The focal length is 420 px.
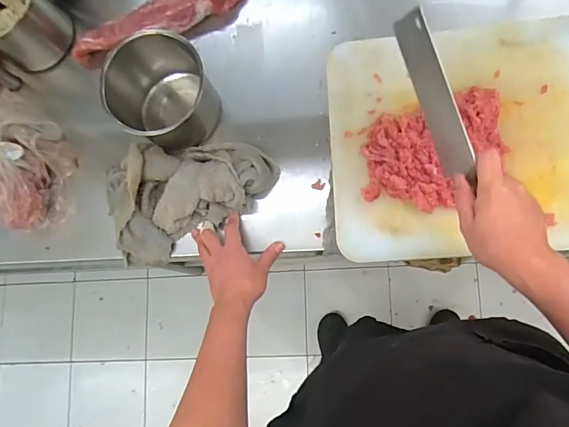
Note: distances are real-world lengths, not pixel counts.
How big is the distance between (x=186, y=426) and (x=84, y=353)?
1393 mm

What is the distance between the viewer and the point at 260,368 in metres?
1.380

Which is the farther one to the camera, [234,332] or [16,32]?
[16,32]

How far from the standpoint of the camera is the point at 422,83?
476 millimetres

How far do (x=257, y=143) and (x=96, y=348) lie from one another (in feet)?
4.210

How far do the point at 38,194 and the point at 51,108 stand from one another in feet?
0.745

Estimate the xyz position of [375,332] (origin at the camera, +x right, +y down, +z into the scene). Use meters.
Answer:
(0.172, 0.223, 0.752)

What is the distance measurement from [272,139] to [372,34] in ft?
0.783

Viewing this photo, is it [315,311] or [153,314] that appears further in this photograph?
[153,314]

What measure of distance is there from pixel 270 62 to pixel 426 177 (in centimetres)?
33.3

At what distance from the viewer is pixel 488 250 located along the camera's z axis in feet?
1.382

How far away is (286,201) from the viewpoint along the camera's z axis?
676 millimetres

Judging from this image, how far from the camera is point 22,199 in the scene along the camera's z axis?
70.9cm

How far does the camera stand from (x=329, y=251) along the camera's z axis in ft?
2.105

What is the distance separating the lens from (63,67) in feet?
2.754

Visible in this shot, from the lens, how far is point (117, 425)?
1.480 m

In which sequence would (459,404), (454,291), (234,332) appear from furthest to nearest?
1. (454,291)
2. (234,332)
3. (459,404)

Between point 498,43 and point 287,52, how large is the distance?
32.8 cm

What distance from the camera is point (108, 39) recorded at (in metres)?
0.766

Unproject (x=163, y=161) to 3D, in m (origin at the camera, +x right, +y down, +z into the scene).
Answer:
(-0.194, -0.081, 0.702)

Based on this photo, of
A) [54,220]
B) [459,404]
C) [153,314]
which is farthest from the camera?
[153,314]

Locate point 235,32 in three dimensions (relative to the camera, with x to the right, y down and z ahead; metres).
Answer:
(-0.081, -0.307, 0.753)

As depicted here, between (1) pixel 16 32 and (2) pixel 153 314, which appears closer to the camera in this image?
(1) pixel 16 32
